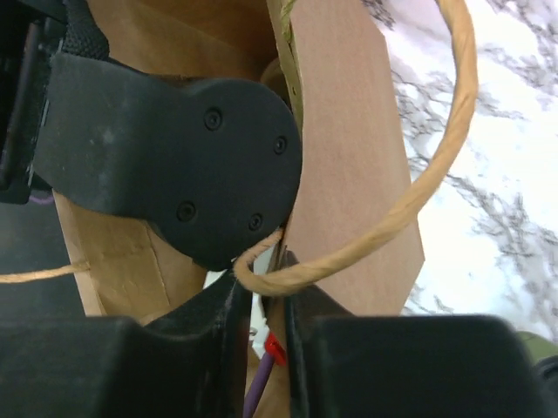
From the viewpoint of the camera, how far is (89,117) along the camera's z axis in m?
0.088

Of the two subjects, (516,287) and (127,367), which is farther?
(516,287)

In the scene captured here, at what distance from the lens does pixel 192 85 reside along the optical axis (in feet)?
0.293

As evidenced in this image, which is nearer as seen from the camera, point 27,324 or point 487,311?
point 27,324

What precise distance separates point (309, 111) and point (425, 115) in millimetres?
330

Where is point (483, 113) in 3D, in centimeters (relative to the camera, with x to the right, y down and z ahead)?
(24.8, -12.0, 41.6)

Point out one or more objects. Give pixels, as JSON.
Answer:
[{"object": "rope handle", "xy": [418, 192]}]

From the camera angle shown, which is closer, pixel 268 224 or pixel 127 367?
pixel 127 367

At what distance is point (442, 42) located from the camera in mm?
422

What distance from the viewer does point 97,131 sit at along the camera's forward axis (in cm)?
8.5

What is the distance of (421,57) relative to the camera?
428 millimetres

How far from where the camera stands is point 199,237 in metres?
0.105

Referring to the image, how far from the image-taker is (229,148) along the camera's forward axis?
0.335 ft

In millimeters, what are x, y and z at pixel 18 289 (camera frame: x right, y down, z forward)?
(-442, 132, 568)

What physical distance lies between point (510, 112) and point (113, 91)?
46.6cm

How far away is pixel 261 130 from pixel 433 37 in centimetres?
41.8

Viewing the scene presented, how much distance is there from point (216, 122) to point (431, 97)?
1.341 feet

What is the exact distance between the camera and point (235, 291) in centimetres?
9.7
